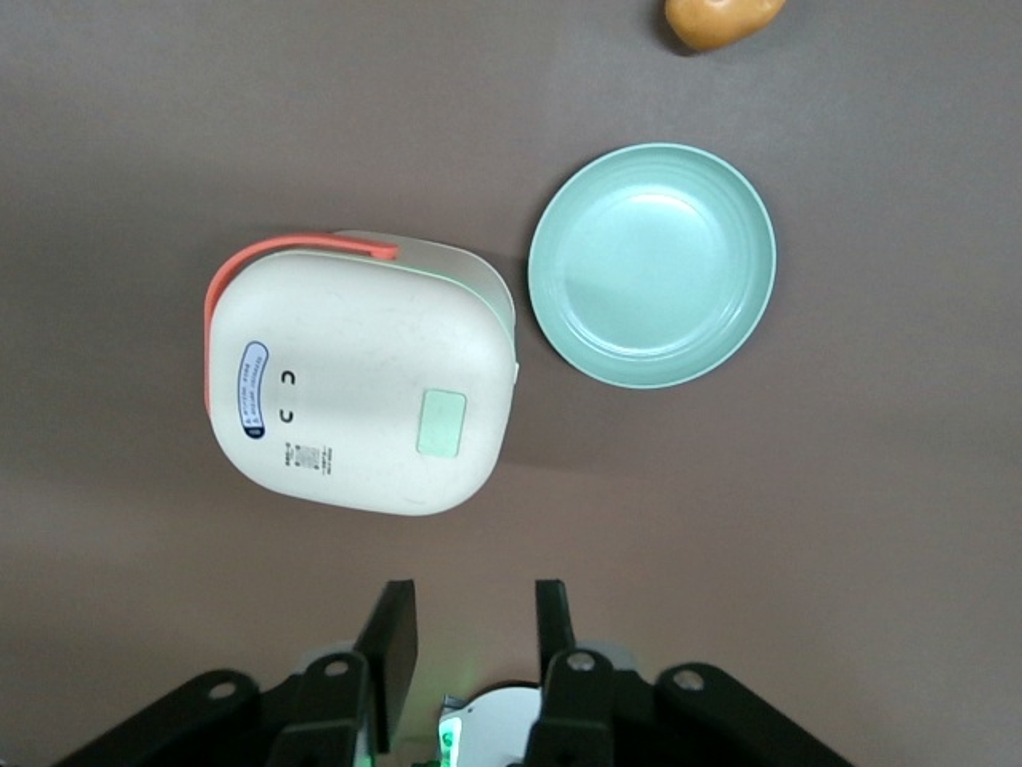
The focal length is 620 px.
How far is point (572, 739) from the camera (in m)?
0.08
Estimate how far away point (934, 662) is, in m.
0.66
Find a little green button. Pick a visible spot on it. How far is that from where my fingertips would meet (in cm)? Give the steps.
Where the fingertips would meet: at (479, 596), depth ≈ 15.5 cm
Little green button: at (439, 425), depth ≈ 37.2 cm
Forward = object depth − fingertip depth = 37.2 − 15.5 = 21.7 cm
Right of the fingertips ≈ -3.7 cm
Down from the fingertips ≈ -2.9 cm
Distance = √(forward² + right² + down²) = √(21.7² + (-3.7)² + (-2.9)²) = 22.2 cm
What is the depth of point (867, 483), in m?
0.59
